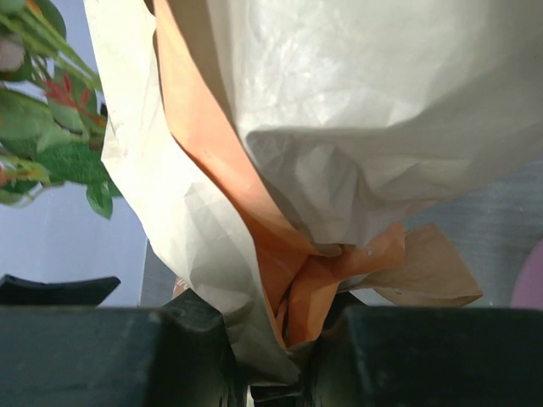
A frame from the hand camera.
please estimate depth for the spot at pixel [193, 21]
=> 2.8 in
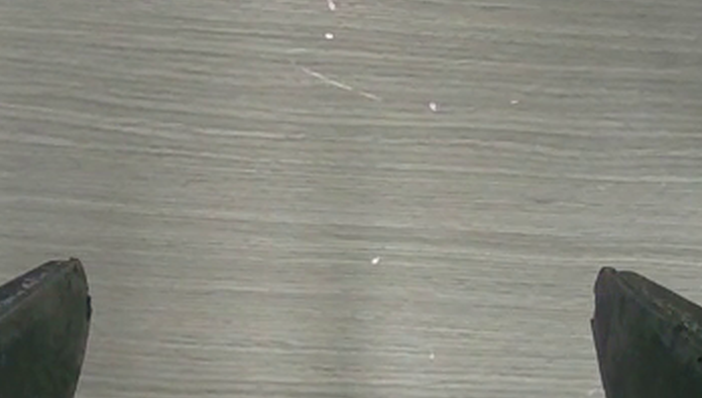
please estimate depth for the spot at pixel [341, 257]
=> 14.4 in
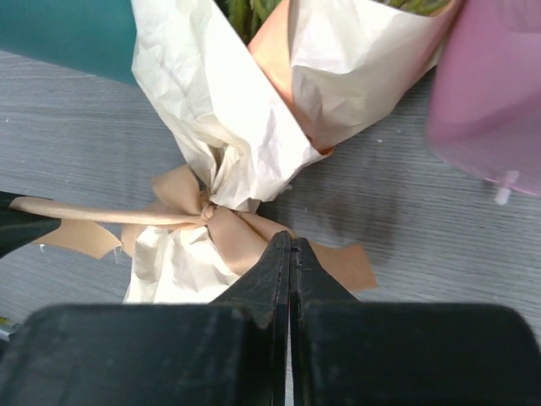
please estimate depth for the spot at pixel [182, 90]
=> 6.8 in
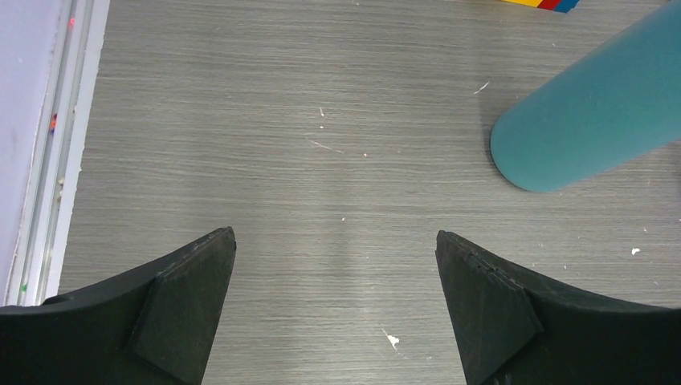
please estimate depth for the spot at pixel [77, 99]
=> 14.4 in
